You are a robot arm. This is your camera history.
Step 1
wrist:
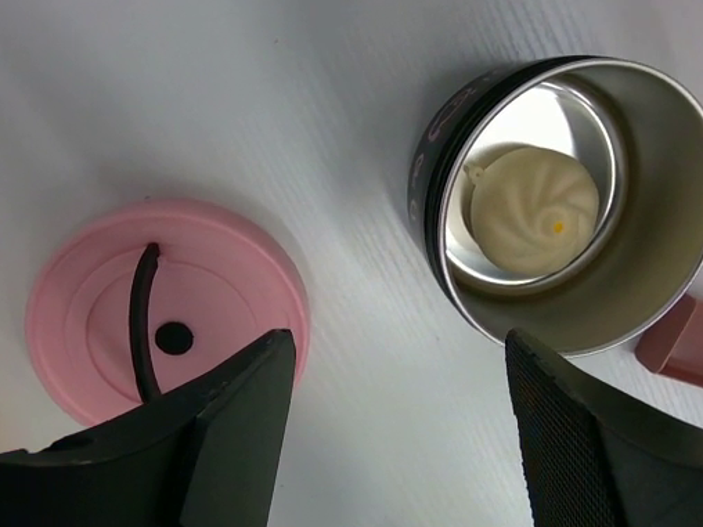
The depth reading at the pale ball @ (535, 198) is 224 mm.
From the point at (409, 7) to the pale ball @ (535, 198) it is 97 mm.
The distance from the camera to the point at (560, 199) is 223 mm.
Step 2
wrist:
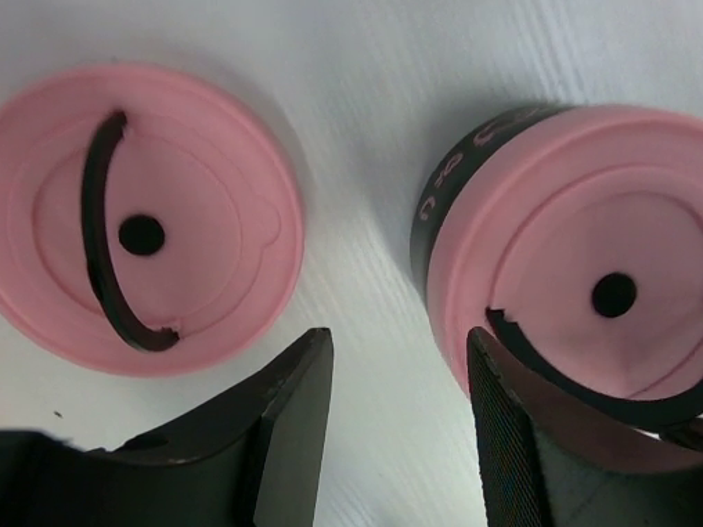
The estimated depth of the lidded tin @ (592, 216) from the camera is 163 mm.
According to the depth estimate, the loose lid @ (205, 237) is 213 mm from the camera.
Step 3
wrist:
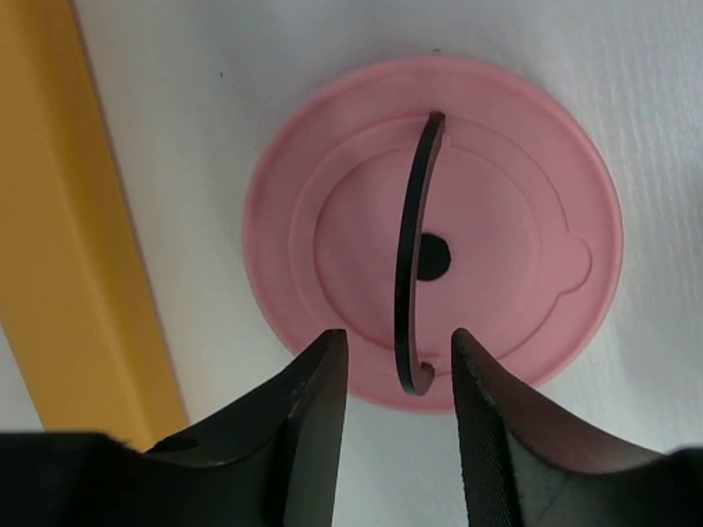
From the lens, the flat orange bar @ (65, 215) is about 184 mm away.
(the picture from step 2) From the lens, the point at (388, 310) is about 250 mm away.
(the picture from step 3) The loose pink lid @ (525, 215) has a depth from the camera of 163 mm.
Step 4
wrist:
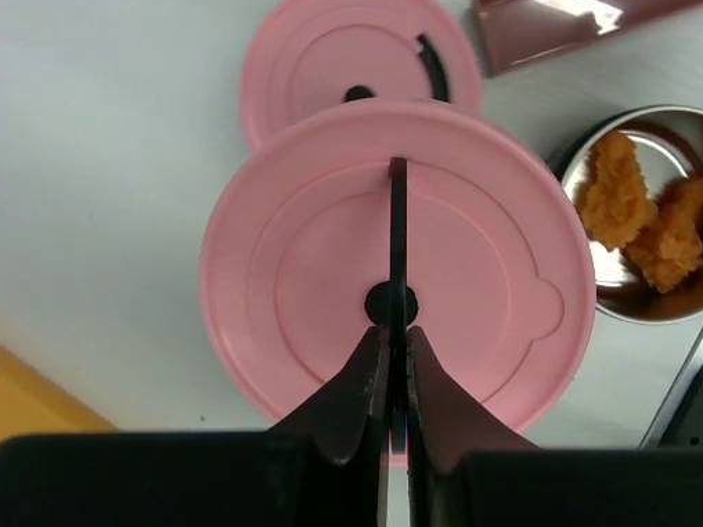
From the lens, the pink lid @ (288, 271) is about 171 mm away.
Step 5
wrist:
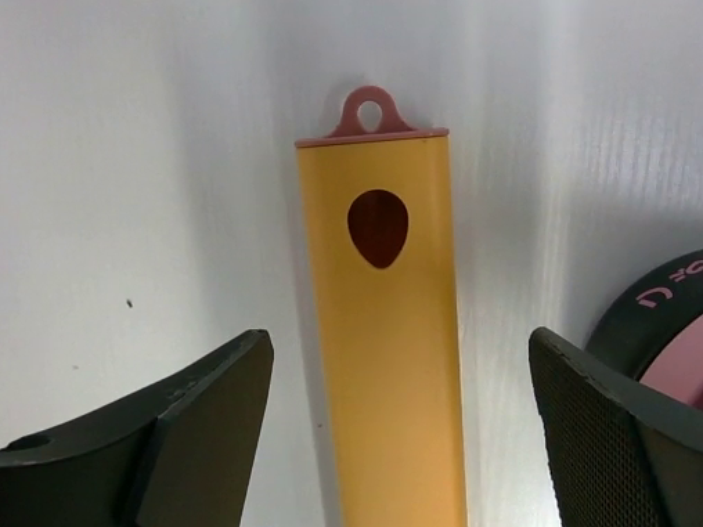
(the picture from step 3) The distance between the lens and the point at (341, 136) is 163 mm.
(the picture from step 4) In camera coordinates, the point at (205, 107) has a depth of 354 mm.
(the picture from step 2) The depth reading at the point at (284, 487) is 95 mm.
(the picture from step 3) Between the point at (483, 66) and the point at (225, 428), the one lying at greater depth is the point at (483, 66).
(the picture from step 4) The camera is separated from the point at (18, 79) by 361 mm.
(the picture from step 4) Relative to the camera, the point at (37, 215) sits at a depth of 374 mm.
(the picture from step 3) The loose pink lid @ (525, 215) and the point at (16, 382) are 236 mm apart.
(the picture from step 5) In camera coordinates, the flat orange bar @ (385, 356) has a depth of 178 mm.
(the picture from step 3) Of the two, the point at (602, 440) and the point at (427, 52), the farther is the point at (427, 52).
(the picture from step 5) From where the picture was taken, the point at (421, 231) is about 167 mm away.
